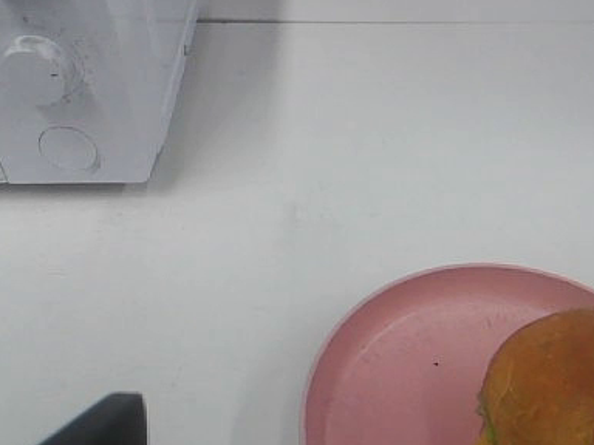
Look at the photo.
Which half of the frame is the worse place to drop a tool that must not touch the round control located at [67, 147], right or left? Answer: Left.
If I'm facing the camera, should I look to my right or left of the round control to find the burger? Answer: Left.
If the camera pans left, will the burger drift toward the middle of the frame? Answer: No.
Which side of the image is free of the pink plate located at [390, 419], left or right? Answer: Left.
